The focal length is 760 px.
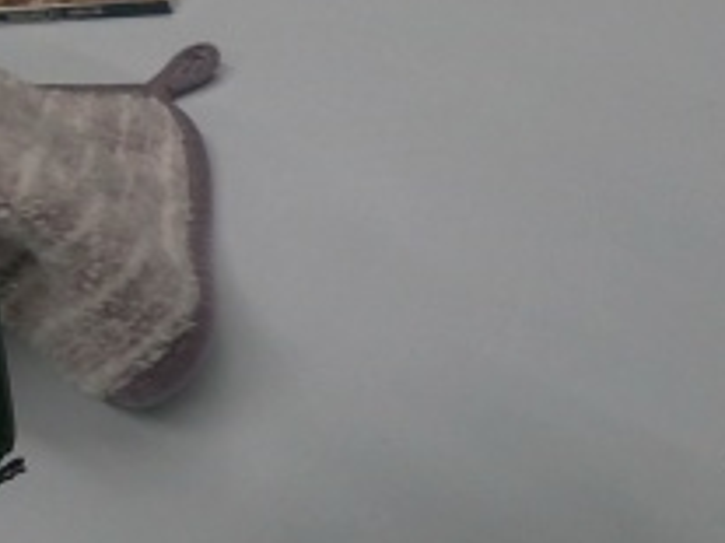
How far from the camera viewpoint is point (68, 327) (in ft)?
0.510

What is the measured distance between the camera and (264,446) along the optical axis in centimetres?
17.3

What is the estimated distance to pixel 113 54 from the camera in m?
0.280

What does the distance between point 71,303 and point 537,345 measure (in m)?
0.111

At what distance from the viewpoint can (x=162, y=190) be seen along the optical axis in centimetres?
20.8

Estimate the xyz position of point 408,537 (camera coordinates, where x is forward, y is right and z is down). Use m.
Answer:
(0.159, 0.009, 0.056)

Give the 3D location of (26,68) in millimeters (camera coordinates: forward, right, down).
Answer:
(276, -126, -76)

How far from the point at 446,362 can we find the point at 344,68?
0.419 ft

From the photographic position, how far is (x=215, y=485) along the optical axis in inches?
6.56

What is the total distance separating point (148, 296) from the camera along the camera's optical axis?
0.153 m

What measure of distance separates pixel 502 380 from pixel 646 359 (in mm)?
36

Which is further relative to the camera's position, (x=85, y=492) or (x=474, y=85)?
(x=474, y=85)

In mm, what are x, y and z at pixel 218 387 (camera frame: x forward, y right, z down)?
(183, -35, 28)

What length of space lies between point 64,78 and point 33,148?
138mm

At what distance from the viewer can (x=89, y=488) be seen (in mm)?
165

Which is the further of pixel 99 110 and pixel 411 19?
pixel 411 19

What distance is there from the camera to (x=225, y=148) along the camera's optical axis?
24.2 cm

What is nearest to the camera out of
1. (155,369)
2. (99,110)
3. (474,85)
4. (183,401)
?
(155,369)

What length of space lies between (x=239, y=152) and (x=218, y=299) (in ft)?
0.198

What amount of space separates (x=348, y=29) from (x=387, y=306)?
0.133 m

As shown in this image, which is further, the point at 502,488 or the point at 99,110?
the point at 99,110

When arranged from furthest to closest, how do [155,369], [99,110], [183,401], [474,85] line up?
[474,85]
[99,110]
[183,401]
[155,369]

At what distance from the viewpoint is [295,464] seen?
170 millimetres
